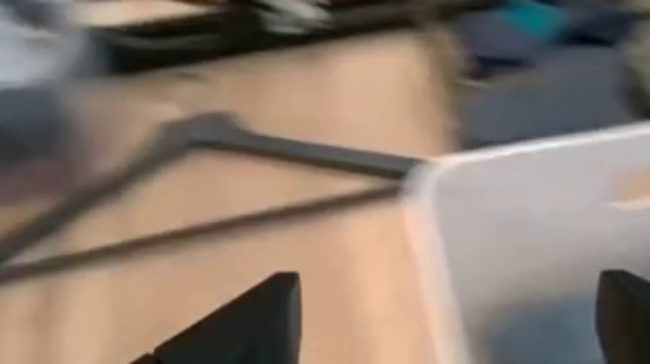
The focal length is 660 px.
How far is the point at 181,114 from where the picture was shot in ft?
2.293

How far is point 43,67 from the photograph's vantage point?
51.9cm

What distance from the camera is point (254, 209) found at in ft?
1.952

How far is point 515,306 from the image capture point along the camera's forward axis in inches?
15.27

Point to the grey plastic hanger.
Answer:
[181,183]

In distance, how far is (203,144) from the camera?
65.4 cm

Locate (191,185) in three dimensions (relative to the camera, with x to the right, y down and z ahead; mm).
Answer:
(-123, 3, 624)

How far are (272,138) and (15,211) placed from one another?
0.801 ft

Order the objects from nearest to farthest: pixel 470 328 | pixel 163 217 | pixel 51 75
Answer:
1. pixel 470 328
2. pixel 51 75
3. pixel 163 217

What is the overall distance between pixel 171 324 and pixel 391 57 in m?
0.380

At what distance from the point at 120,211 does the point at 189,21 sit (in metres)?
0.274

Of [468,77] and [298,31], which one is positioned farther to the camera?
[298,31]

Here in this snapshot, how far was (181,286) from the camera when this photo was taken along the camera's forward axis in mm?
547

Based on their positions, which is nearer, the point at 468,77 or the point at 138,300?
the point at 138,300

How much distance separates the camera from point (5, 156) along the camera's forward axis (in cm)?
59.1

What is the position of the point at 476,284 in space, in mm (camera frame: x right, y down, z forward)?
(87, 59, 367)

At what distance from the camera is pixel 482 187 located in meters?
0.316

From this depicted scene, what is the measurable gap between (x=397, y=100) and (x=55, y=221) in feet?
1.134
